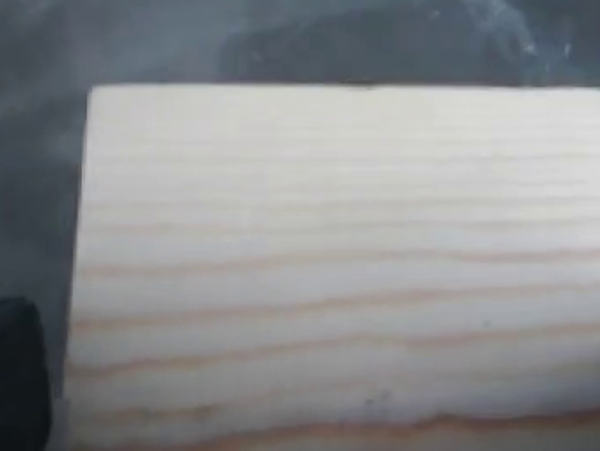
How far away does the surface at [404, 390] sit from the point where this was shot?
The surface at [404, 390] sits about 10.3 centimetres away.
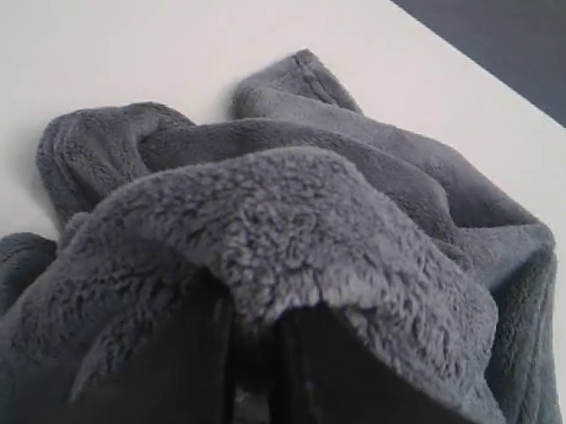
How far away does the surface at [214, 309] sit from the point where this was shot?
The surface at [214, 309] sits about 9.6 centimetres away.
